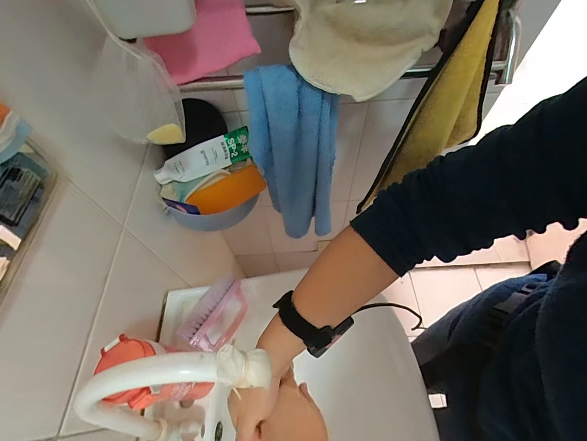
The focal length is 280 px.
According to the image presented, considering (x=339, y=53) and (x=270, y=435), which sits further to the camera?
(x=339, y=53)

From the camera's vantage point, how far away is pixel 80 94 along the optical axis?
0.296m

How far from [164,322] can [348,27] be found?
53.8cm

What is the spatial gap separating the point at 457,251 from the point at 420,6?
0.934ft

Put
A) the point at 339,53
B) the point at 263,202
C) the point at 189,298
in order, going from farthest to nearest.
the point at 263,202 → the point at 189,298 → the point at 339,53

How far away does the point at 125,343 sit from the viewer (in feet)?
1.032

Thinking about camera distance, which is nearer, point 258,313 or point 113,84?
point 113,84

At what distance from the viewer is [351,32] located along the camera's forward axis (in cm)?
33.6

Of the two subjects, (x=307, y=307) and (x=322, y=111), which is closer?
(x=307, y=307)

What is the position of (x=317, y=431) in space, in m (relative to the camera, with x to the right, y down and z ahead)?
(0.025, 0.222, 0.298)

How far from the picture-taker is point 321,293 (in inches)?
11.99

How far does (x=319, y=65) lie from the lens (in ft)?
1.084

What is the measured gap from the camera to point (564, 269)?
22.1cm

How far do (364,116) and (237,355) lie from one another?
51.4 centimetres

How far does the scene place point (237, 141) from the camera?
513 millimetres

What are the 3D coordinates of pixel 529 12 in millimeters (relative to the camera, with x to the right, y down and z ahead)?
(317, -280, 382)

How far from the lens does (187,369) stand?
0.746 feet

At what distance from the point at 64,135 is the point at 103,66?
104 mm

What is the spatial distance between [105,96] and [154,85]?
0.051m

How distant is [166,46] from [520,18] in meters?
0.444

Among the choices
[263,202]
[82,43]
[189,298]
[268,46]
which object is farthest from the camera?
[263,202]

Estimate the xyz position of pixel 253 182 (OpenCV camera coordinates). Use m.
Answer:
(-0.072, -0.068, 0.508)

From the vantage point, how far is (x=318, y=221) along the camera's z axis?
566 mm
